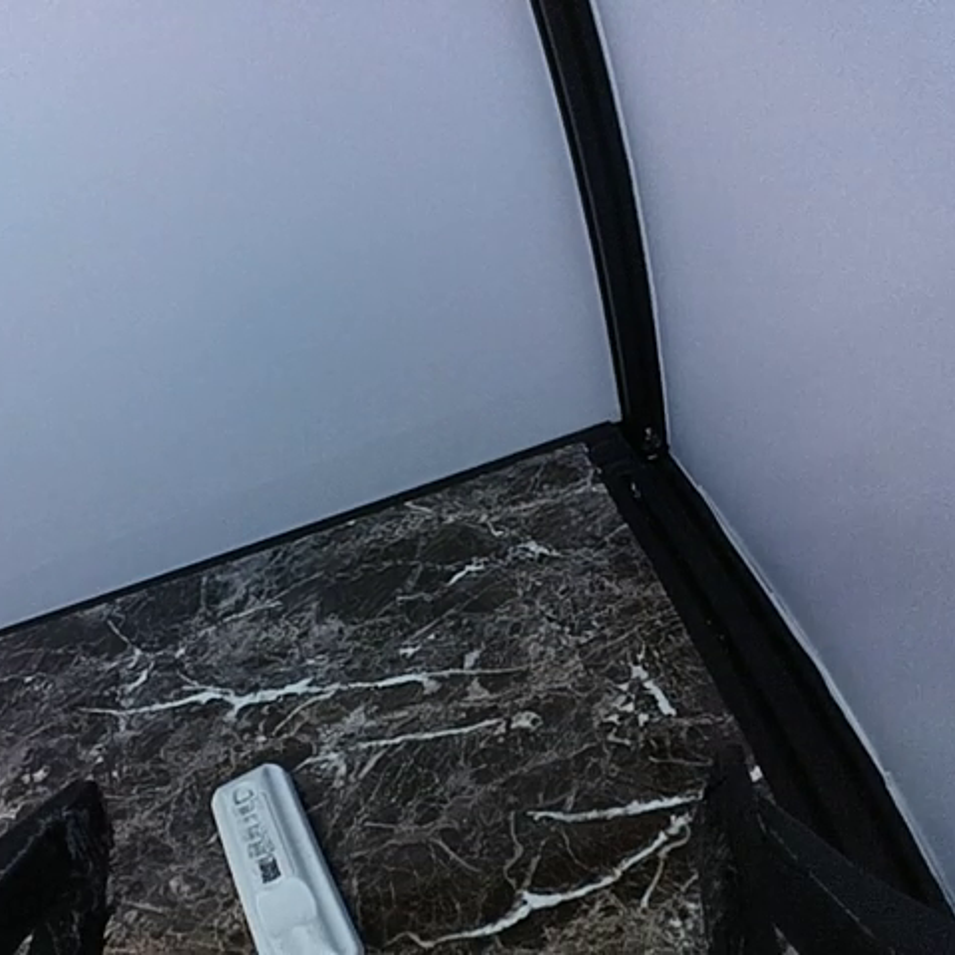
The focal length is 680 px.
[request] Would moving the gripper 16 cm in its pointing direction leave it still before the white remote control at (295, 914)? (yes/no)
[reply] no
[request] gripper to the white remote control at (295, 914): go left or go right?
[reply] left
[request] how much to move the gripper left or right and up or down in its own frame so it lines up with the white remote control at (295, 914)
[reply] left by 5.1 cm and down by 22.1 cm
